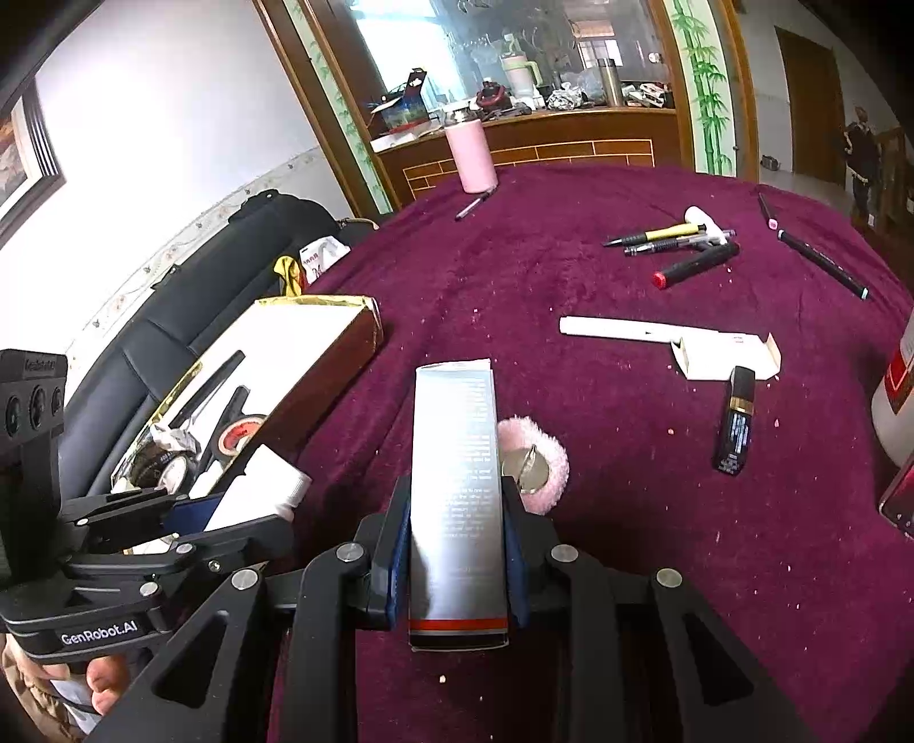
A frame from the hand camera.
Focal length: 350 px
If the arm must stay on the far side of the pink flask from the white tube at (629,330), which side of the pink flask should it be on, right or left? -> left
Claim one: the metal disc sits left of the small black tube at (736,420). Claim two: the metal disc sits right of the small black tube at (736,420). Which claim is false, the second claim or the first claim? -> the second claim
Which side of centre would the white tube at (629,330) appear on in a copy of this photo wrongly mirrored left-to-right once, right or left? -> left
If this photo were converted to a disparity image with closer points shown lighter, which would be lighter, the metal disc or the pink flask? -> the metal disc
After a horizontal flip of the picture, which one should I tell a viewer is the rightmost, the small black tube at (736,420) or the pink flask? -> the pink flask
